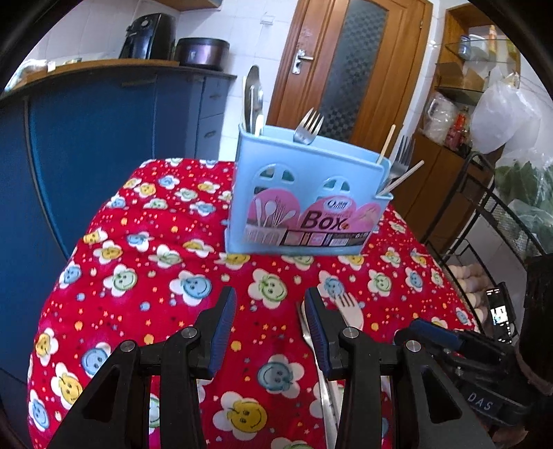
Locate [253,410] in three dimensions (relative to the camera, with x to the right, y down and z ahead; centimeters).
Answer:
(-1.4, 12.7, 11.8)

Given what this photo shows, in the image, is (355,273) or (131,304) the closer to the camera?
(131,304)

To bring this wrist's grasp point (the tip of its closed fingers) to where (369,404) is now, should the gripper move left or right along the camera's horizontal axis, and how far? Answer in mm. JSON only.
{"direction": "right", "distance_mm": 28}

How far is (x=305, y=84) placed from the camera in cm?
106.2

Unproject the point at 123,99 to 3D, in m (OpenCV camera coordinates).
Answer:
(-0.408, -0.377, 0.385)

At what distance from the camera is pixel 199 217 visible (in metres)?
0.283

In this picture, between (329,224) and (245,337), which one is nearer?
(245,337)

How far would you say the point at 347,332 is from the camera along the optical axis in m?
0.076

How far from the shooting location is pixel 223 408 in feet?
0.374

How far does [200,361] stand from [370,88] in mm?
1499

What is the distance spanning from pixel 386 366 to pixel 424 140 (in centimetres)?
131.1

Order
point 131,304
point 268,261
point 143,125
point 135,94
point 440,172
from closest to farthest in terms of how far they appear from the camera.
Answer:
point 131,304 → point 268,261 → point 135,94 → point 143,125 → point 440,172

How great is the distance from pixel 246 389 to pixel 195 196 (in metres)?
0.285

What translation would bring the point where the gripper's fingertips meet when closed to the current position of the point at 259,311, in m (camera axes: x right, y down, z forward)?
(-0.011, 0.034, 0.058)

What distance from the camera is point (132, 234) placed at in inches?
9.00

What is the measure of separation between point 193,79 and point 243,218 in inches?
34.12

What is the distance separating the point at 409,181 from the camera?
1011mm

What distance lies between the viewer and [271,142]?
0.162 m

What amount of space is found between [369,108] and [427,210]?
75.1 cm

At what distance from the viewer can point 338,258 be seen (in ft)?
0.835

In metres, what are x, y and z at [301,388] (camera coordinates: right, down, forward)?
(0.023, 0.121, 0.139)

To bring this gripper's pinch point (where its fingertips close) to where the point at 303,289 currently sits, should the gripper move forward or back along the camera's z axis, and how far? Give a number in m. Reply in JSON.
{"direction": "forward", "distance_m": 0.084}

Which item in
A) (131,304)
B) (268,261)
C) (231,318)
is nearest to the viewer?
(231,318)

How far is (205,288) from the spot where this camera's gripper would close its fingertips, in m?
0.083

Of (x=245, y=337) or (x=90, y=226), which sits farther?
(x=90, y=226)

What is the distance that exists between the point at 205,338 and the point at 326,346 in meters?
0.048

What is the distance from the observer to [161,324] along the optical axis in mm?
153
